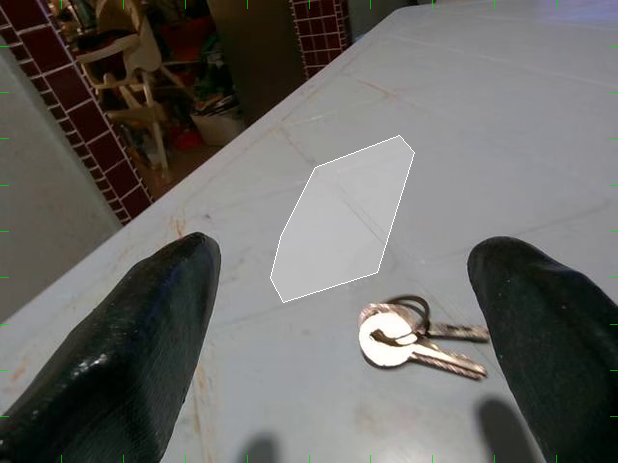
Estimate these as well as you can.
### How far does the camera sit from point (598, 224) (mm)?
About 193 millimeters.

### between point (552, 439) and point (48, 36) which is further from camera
Point (48, 36).

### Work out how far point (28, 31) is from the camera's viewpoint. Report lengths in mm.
About 509 millimeters.

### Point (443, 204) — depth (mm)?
About 236 millimeters.

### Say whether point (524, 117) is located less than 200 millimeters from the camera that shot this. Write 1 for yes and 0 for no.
0

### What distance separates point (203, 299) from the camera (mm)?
About 89 millimeters.

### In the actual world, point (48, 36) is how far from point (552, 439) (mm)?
About 678 millimeters.

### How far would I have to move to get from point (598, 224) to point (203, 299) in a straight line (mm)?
About 198 millimeters.

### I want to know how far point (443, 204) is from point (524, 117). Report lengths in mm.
About 125 millimeters.

